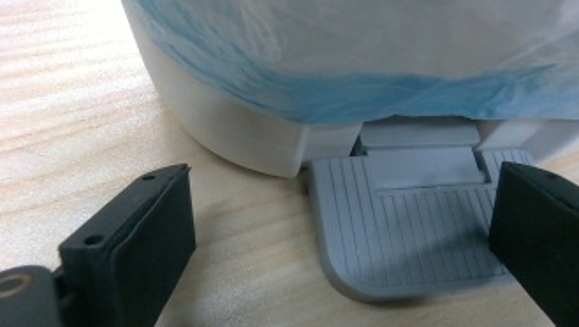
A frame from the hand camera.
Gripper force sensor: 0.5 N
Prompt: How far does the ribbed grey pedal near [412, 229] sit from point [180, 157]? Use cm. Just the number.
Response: 7

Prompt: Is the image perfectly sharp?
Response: No, it looks slightly soft and grainy.

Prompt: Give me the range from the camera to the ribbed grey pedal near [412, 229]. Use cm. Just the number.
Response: 9

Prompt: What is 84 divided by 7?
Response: 84 divided by 7 is 12.

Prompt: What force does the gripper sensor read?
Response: The gripper force sensor reads 0.5 N.

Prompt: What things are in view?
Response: A pale container with a bluish plastic liner over its rim, a ribbed grey pedal, a light wood-grain surface and black gripper fingers are in view.

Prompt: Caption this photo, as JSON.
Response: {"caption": "A gripper near the ribbed grey pedal of a lined bin"}

